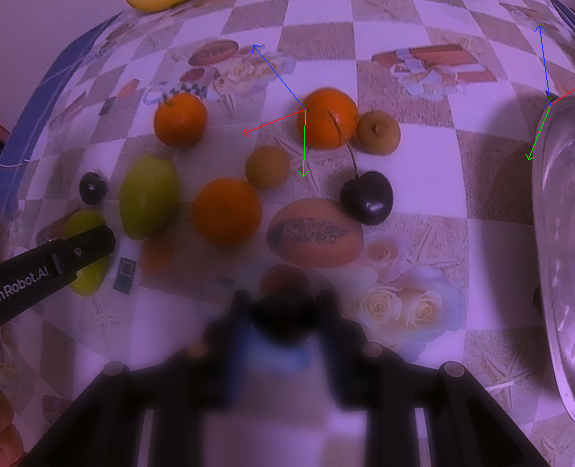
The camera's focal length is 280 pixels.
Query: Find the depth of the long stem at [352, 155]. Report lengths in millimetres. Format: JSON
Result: {"estimate_mm": 154}
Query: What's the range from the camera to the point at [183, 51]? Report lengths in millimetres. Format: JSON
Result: {"estimate_mm": 232}
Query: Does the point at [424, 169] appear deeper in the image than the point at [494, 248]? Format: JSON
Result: {"estimate": true}
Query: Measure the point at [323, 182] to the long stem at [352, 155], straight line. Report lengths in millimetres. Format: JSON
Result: {"estimate_mm": 24}
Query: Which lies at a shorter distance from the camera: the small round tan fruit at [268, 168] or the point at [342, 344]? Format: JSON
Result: {"estimate": "point at [342, 344]"}
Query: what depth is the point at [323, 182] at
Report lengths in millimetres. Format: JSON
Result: {"estimate_mm": 159}
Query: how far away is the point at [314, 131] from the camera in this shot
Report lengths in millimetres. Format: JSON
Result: {"estimate_mm": 143}
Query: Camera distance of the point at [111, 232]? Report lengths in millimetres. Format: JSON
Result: {"estimate_mm": 150}
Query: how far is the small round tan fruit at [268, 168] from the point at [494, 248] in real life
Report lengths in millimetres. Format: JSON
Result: {"estimate_mm": 137}
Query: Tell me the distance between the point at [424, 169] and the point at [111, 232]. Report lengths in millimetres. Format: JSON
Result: {"estimate_mm": 196}
